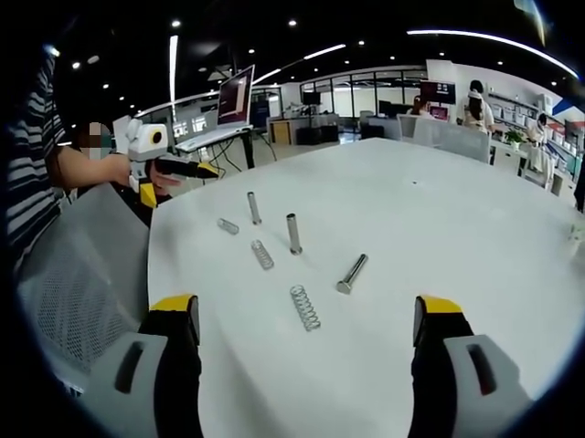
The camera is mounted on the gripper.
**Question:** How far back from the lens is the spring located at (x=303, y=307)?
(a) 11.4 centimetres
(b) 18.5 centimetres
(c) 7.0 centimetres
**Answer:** b

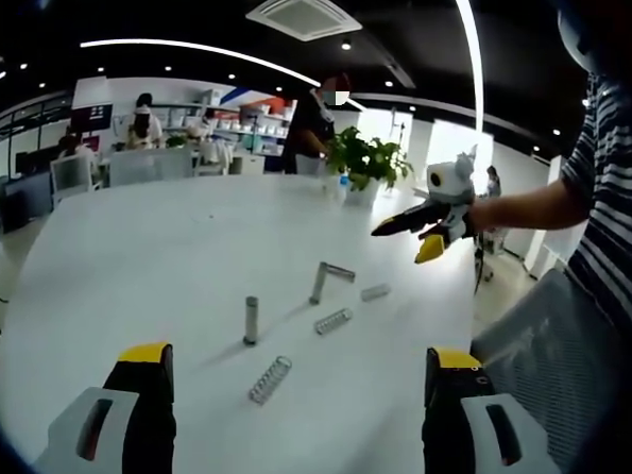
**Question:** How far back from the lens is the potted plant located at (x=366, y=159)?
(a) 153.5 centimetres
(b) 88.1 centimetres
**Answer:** b

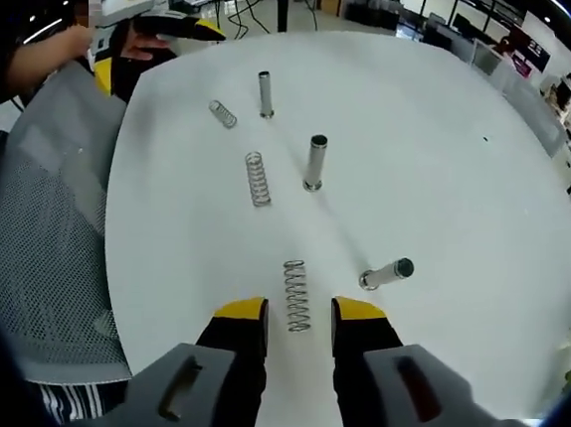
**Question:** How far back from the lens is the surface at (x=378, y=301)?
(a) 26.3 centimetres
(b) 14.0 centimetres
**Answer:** b

